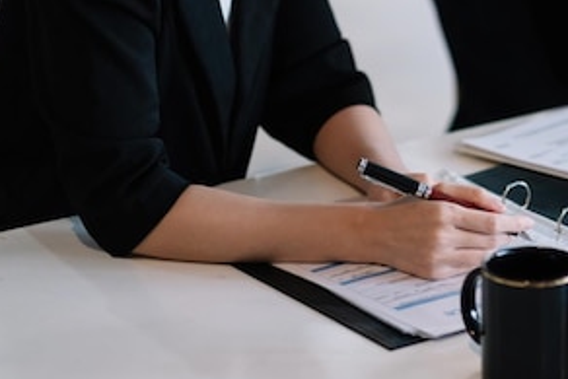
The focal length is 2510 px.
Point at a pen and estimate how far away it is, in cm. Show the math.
Position in the image: (405, 183)
Edge pixels: (358, 166), (479, 208)
Apparent span = √((479 - 358)² + (208 - 166)²) = 128 px
Real span ≈ 9.2 cm
Distance = focal length · real span / apparent span = 2510 · 9.2 / 128 = 180.4 cm
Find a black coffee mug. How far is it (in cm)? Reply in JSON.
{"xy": [528, 319], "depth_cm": 157.7}
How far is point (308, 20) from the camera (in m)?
2.093
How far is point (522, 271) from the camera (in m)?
1.608
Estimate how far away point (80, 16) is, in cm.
179.4
